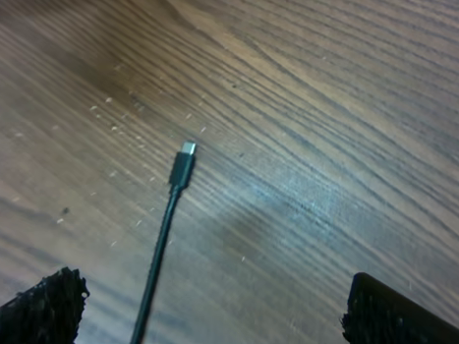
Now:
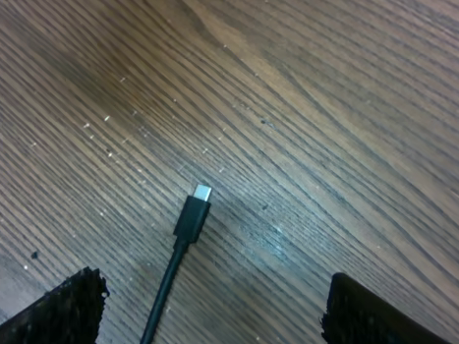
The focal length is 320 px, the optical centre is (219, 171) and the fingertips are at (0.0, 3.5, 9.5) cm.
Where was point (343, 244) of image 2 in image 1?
[309, 178]
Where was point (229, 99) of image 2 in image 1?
[205, 72]
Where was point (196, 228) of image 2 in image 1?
[185, 177]
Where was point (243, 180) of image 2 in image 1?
[221, 135]
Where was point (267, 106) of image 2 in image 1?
[237, 73]
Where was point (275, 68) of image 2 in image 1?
[241, 40]
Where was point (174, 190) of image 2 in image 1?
[166, 149]
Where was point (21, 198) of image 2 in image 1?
[51, 169]
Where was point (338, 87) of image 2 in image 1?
[297, 49]
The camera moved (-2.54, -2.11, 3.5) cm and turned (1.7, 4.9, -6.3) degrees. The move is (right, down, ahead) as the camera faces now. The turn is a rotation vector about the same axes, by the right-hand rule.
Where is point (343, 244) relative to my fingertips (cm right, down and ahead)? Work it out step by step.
In image 1: (309, 178)
Lens distortion: small
Corrected for the turn = (309, 178) rotated by (-1.7, -4.9, 6.3) degrees = (278, 195)
Parallax in x = 278 - 343 = -65 px
Pixels from centre = 278 - 219 = 59 px
Depth = (focal length · move right - pixels from centre · move ahead) / parallax = (320 · (-2.54) - 59 · 3.5) / (-65) = (-812.8 - 206.5) / (-65) = -1019.3 / (-65) = 15.7 cm
Right of the camera = (x - centre x) · depth / focal length = (343 - 219) · 15.7 / 320 = 6.1 cm
Down from the camera = (y - centre y) · depth / focal length = (244 - 171) · 15.7 / 320 = 3.6 cm
Offset = (right, down, depth) - fingertips = (6.1, 3.6, 15.7) - (0.0, 3.5, 9.5) = (6.1, 0.1, 6.2) cm
Between the fingers? no
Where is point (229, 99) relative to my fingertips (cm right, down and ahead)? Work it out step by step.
In image 1: (205, 72)
Lens distortion: small
Corrected for the turn = (205, 72) rotated by (-1.7, -4.9, 6.3) degrees = (188, 79)
Parallax in x = 188 - 229 = -41 px
Pixels from centre = 188 - 219 = -31 px
Depth = (focal length · move right - pixels from centre · move ahead) / parallax = (320 · (-2.54) - (-31) · 3.5) / (-41) = (-812.8 - (-108.5)) / (-41) = -704.3 / (-41) = 17.2 cm
Right of the camera = (x - centre x) · depth / focal length = (229 - 219) · 17.2 / 320 = 0.5 cm
Down from the camera = (y - centre y) · depth / focal length = (99 - 171) · 17.2 / 320 = -3.9 cm
Offset = (right, down, depth) - fingertips = (0.5, -3.9, 17.2) - (0.0, 3.5, 9.5) = (0.5, -7.4, 7.7) cm
Between the fingers? no
